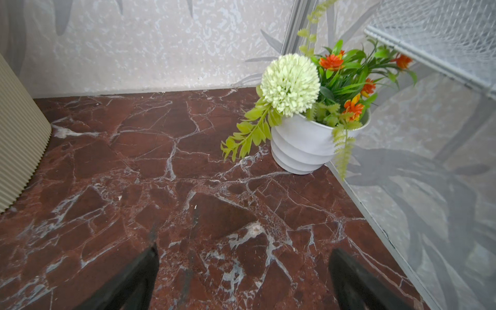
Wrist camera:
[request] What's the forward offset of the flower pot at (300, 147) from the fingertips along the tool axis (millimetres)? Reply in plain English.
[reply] 158 mm in the pointing direction.
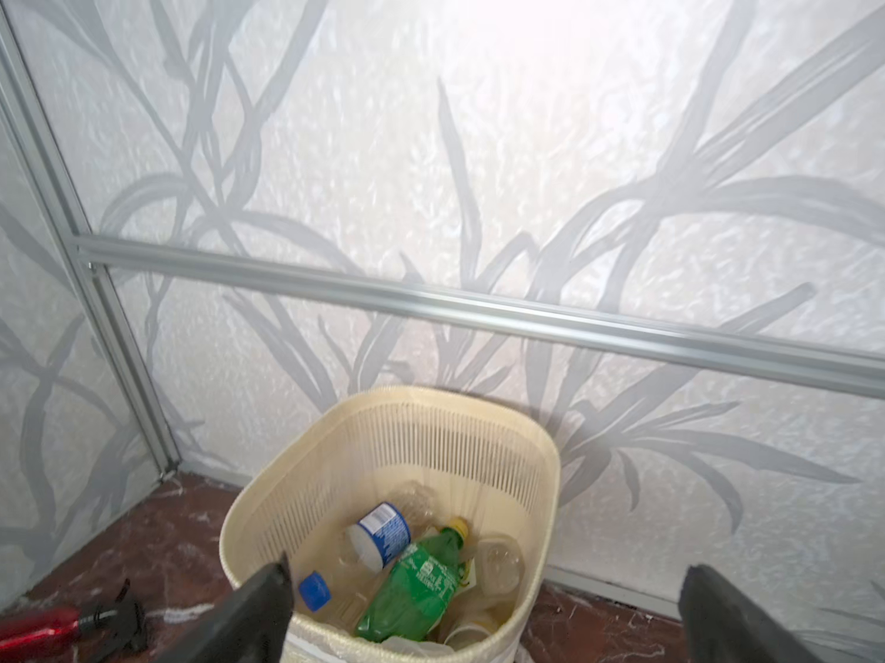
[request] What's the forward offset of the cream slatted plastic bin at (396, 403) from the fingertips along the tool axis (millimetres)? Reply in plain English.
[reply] 326 mm in the pointing direction.
